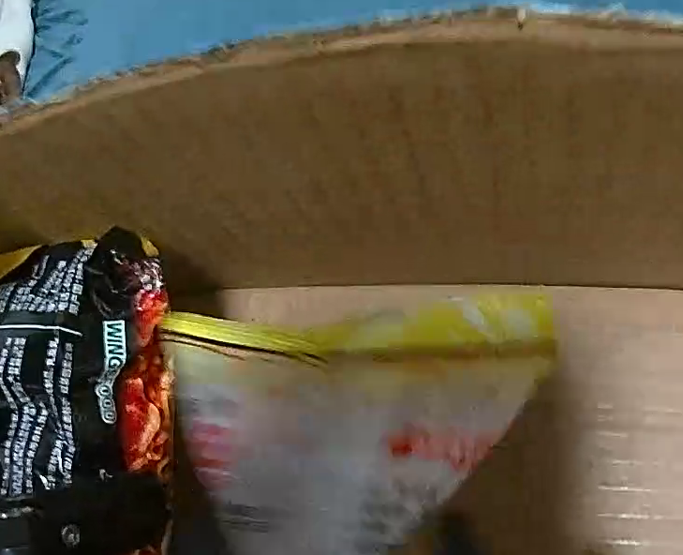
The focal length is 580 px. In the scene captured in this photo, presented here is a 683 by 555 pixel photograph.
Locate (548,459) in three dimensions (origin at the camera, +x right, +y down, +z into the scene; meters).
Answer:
(0.056, 0.047, 0.145)

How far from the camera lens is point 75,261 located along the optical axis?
13.7cm

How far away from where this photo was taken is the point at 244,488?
138mm

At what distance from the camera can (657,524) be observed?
0.442 feet

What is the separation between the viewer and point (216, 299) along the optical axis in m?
0.176

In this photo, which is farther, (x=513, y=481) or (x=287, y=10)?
(x=287, y=10)

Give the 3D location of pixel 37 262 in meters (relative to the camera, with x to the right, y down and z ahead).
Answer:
(-0.080, -0.006, 0.142)

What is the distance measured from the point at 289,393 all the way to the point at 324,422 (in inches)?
0.44

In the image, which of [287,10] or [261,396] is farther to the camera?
[287,10]

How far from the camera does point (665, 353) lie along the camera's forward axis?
14.8 cm

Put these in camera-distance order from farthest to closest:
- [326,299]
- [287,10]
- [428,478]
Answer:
[287,10]
[326,299]
[428,478]

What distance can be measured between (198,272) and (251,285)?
17 mm

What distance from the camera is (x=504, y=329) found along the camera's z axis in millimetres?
136

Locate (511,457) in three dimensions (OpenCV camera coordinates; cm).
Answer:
(4.6, 4.7, 14.7)

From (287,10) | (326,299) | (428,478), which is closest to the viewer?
(428,478)

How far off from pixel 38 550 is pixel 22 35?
3.905 feet

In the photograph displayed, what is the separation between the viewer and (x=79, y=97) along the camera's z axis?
103 millimetres

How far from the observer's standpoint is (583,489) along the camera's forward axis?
141 millimetres

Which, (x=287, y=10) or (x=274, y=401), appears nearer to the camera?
(x=274, y=401)

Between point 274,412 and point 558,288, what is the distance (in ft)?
0.283

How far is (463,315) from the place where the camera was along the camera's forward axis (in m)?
0.137

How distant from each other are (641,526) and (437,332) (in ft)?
0.266

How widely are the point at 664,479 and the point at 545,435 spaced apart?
0.126 feet
